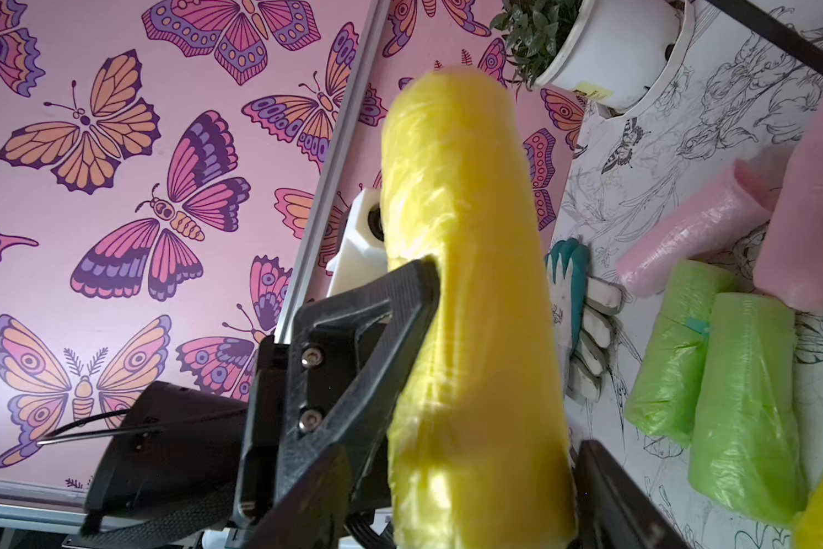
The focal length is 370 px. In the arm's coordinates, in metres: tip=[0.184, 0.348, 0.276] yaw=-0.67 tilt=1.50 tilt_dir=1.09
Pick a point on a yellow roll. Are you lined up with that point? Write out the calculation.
Yellow roll: at (478, 436)
Spot straight below the gripper: (462, 464)
Offset right in the picture ≈ 0.015 m
Offset up in the picture ≈ -0.001 m
Picture right, in the arm's axes = (cos(yaw), sin(yaw)) = (cos(-0.67), sin(-0.67)) = (0.784, -0.621)
Picture up, in the arm's axes = (-sin(yaw), cos(yaw)) = (0.621, 0.784)
Move = offset right * picture right + offset up * picture up = 0.015 * (0.784, -0.621) + (-0.001) * (0.621, 0.784) = (0.011, -0.010) m
Goal = tip + move = (0.184, 0.348) + (0.011, -0.010) = (0.195, 0.338) m
Length of the move = sqrt(0.011^2 + (-0.010)^2) = 0.015 m
Lined up (within 0.02 m)? 0.015 < 0.02, so yes
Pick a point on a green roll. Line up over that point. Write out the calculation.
Green roll: at (747, 470)
Spot straight below the gripper: (462, 464)
Offset right in the picture ≈ -0.076 m (measured parallel to the ground, though from here the point appears right of the landing spot)
Offset up in the picture ≈ 0.065 m
Picture right, in the arm's axes = (cos(yaw), sin(yaw)) = (cos(-0.67), sin(-0.67)) = (0.784, -0.621)
Picture up, in the arm's axes = (-sin(yaw), cos(yaw)) = (0.621, 0.784)
Move = offset right * picture right + offset up * picture up = -0.076 * (0.784, -0.621) + 0.065 * (0.621, 0.784) = (-0.019, 0.098) m
Goal = tip + move = (0.184, 0.348) + (-0.019, 0.098) = (0.165, 0.446) m
Length of the move = sqrt((-0.019)^2 + 0.098^2) = 0.100 m
Lined up before moving (within 0.02 m)? 0.100 >= 0.02, so no
